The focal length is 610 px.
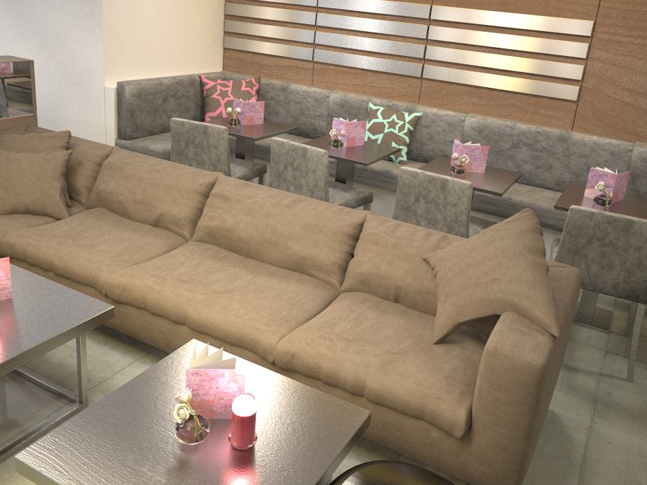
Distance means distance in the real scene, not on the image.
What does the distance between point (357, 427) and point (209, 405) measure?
411 mm

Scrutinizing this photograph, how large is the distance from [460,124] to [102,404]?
122 inches

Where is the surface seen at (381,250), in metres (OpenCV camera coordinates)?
(0.23, 0.03, 2.45)

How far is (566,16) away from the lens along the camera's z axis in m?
3.76

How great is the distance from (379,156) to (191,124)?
1122 millimetres

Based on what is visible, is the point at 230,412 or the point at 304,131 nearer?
the point at 230,412

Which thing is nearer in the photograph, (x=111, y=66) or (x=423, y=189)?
(x=423, y=189)

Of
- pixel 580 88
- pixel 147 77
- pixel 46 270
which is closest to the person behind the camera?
pixel 46 270

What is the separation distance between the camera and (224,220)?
2.73 metres

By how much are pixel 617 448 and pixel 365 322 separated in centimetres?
109

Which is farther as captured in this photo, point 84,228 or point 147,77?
point 147,77

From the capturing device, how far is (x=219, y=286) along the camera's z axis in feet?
8.07

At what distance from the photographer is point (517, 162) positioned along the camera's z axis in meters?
4.01

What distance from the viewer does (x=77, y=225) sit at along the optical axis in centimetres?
290

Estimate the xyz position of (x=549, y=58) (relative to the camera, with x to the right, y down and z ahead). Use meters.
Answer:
(1.47, -1.20, 3.88)

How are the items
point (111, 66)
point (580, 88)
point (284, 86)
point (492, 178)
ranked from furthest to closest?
point (284, 86) > point (111, 66) > point (580, 88) > point (492, 178)

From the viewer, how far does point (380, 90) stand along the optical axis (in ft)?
14.8

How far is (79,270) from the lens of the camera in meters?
2.58

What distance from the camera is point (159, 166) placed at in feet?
9.95

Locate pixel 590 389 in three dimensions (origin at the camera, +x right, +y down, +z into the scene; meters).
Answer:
(1.18, 0.64, 2.73)

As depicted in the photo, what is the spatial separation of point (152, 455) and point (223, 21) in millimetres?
4158

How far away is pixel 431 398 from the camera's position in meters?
1.95

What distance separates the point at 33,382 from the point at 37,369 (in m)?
0.09
